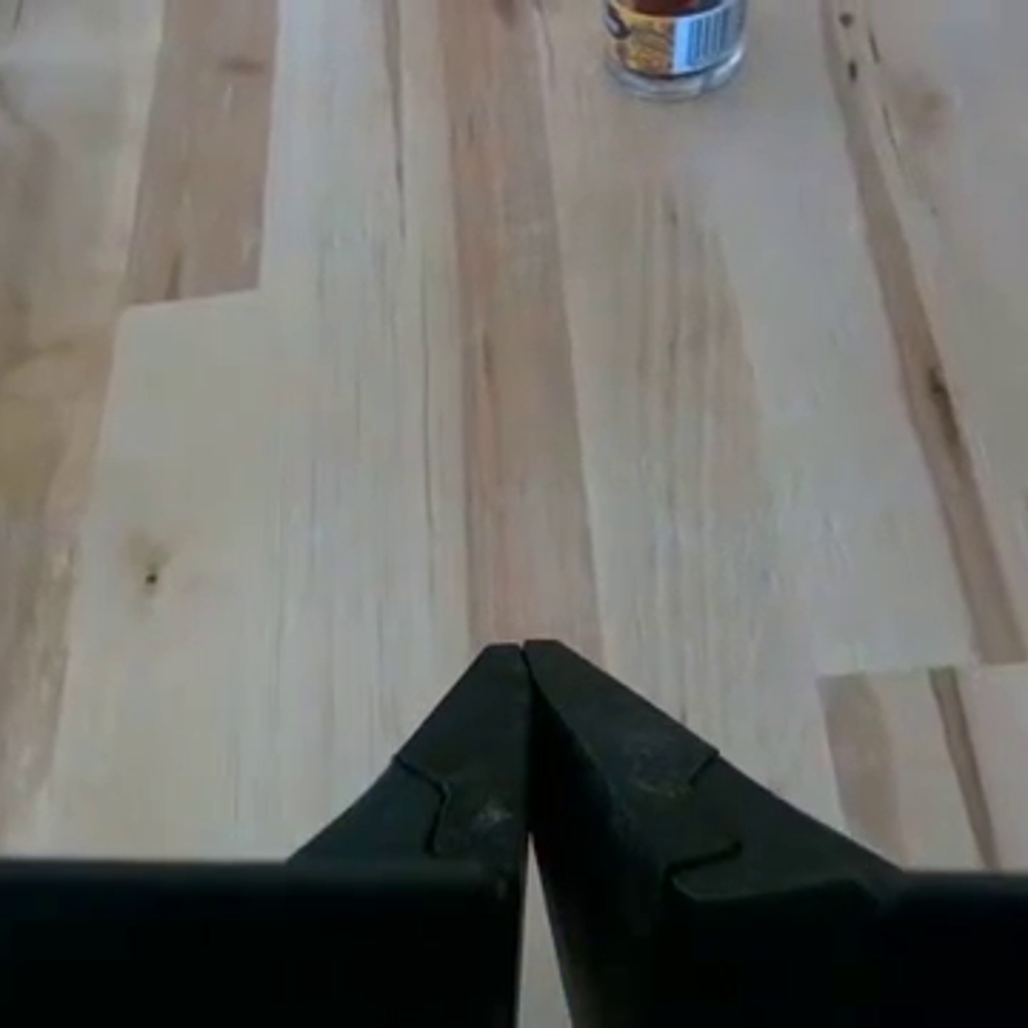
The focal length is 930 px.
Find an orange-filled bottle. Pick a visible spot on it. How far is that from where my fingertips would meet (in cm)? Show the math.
Where the fingertips would meet: pixel (514, 684), depth ≈ 11.0 cm
Orange-filled bottle: pixel (681, 55), depth ≈ 25.8 cm
Ahead = object depth - fingertip depth = 25.8 - 11.0 = 14.8 cm
Right of the fingertips ≈ 6.1 cm
Down from the fingertips ≈ -15.0 cm
Total distance = √(ahead² + right² + down²) = √(14.8² + 6.1² + (-15.0)²) = 21.9 cm
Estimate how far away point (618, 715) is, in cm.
8.4
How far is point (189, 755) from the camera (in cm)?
21.4
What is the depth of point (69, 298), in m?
0.283
